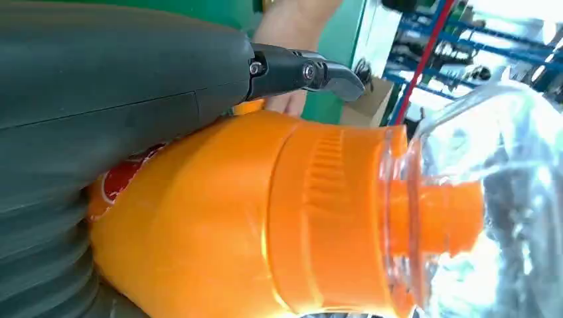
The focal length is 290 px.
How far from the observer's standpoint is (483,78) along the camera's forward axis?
2672 mm

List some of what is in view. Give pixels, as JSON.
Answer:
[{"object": "clear plastic cap", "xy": [494, 199]}]
